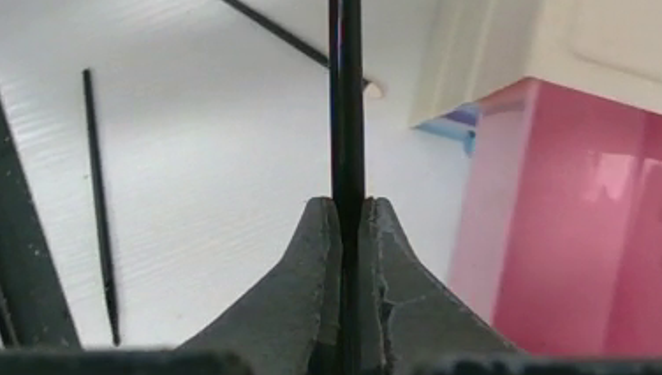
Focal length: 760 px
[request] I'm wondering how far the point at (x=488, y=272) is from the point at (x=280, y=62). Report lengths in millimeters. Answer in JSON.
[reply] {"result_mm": 255}
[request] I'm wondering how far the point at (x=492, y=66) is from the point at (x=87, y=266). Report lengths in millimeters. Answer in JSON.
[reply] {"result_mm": 287}
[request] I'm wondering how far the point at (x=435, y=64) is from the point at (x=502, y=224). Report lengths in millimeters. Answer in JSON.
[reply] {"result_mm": 192}
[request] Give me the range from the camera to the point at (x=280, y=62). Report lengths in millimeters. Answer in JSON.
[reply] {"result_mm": 464}
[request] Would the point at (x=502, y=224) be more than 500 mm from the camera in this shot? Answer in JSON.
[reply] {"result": false}
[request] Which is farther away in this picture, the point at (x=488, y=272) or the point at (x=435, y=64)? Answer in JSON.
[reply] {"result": "point at (x=435, y=64)"}
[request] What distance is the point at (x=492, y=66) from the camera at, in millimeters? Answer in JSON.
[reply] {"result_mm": 276}
